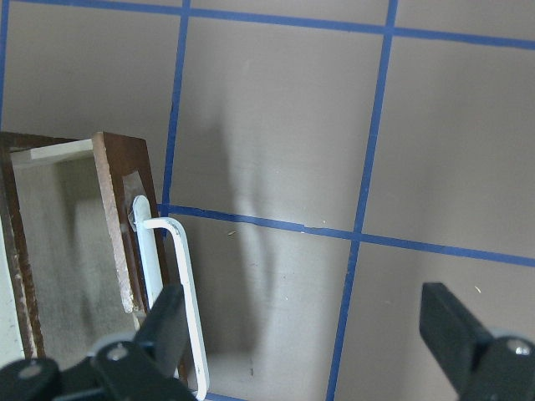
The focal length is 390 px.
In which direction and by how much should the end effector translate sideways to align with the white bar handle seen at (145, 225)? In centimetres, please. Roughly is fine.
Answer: left by 12
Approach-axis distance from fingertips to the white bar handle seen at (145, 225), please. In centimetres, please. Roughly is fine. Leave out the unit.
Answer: 16
